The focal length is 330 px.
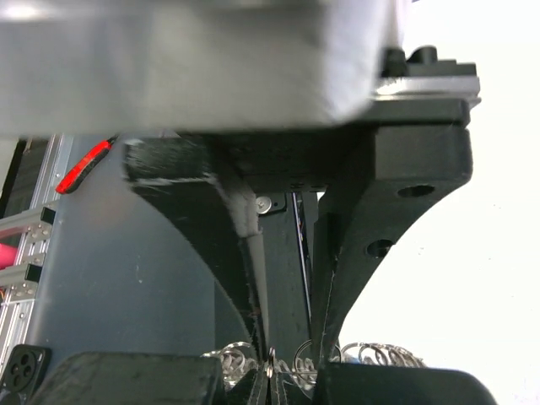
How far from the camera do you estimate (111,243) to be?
0.589 meters

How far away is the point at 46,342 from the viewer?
54.5 cm

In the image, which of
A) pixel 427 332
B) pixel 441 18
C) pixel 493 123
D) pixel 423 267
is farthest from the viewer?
pixel 441 18

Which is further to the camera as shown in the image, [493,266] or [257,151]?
[493,266]

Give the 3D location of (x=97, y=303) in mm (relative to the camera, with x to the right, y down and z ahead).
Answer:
(-282, 168, 543)

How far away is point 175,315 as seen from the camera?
486 millimetres

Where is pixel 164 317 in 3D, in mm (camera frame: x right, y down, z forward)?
(-153, 172, 489)

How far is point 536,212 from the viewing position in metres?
0.378

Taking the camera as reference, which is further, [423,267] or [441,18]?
[441,18]

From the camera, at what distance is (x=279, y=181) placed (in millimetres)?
121

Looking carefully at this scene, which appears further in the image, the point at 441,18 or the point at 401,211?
the point at 441,18

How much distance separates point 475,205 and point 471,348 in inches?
6.55

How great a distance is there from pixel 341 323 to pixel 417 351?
0.303 meters

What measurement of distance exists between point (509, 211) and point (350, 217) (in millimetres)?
406

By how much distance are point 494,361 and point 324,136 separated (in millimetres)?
384

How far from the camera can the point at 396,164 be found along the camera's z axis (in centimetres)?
6.3

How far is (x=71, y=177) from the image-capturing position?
676 millimetres

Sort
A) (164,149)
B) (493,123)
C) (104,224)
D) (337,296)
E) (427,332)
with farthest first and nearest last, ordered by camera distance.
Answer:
(104,224) → (493,123) → (427,332) → (337,296) → (164,149)

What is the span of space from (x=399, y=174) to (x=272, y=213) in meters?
0.440

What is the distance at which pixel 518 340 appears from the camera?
0.335 m

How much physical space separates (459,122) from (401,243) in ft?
1.255

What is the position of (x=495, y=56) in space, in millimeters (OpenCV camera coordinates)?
(332, -211, 479)

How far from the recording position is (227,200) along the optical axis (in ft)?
0.244
